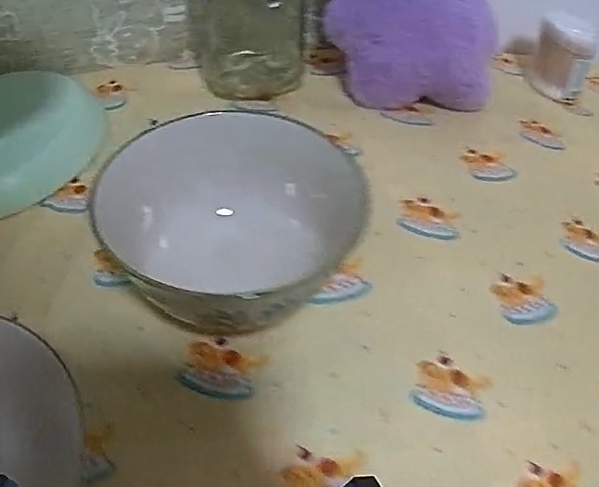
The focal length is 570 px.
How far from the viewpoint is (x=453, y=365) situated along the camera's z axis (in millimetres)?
285

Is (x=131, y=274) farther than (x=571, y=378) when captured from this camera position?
No

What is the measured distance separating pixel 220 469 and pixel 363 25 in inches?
12.47

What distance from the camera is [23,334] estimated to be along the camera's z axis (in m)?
0.192

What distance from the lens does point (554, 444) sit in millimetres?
257

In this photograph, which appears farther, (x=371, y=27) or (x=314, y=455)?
(x=371, y=27)

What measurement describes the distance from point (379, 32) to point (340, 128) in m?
0.079

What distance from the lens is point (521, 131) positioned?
43.8cm

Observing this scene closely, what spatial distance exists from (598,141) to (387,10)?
215mm

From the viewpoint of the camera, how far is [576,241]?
0.358 m

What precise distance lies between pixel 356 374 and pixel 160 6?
346 millimetres

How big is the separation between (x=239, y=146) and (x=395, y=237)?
108 mm

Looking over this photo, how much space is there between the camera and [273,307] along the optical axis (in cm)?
23.2

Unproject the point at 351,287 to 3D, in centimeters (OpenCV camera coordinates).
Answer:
(2.9, 2.3, 31.4)

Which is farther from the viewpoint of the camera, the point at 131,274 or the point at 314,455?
the point at 314,455

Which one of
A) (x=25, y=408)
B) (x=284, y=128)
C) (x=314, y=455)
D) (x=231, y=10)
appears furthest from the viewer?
(x=231, y=10)

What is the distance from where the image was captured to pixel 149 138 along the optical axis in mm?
285

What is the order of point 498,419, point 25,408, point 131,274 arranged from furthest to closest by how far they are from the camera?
point 498,419, point 131,274, point 25,408

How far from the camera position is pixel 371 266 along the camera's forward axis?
12.79 inches

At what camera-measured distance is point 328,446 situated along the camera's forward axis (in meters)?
0.249

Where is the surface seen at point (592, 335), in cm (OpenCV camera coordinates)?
(17.7, 4.6, 30.6)

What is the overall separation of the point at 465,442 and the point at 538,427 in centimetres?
4.4

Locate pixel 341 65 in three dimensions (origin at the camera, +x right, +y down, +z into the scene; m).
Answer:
(0.041, -0.154, 0.479)
